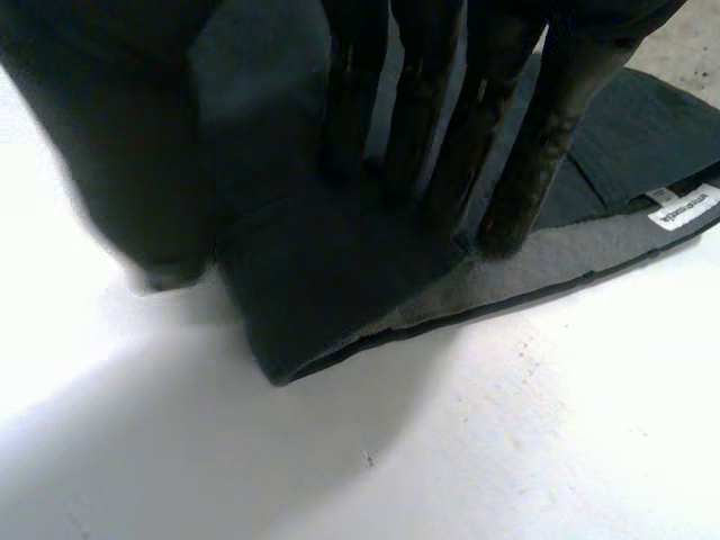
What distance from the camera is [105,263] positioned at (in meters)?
0.141

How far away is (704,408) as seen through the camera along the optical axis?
0.610 feet

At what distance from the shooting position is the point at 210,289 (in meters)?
0.141

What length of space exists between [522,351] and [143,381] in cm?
13.0

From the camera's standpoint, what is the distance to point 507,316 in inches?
6.95

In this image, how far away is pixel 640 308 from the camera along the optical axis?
8.41 inches

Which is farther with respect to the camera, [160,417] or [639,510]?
[639,510]

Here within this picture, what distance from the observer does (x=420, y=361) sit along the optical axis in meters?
0.146

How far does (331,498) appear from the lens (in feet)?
0.362

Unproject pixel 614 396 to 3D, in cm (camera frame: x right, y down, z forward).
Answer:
(10.0, 5.0, 17.0)

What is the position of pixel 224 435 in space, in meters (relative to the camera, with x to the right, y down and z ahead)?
(-0.034, 0.043, 0.112)

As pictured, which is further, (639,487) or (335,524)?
(639,487)

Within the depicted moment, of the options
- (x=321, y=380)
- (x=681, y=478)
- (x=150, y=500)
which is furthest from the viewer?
(x=681, y=478)

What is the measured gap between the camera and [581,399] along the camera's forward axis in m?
0.162

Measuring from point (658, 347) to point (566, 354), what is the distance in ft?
0.203

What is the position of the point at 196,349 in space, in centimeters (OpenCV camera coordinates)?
(-4.5, 2.4, 12.6)

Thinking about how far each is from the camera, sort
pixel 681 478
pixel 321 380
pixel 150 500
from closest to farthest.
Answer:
pixel 150 500, pixel 321 380, pixel 681 478

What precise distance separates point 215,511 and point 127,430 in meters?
0.031

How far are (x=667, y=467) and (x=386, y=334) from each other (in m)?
0.112

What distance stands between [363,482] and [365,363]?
0.034m

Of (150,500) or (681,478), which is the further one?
(681,478)

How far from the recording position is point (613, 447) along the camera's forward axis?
0.153 m

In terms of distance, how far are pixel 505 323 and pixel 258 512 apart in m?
0.113
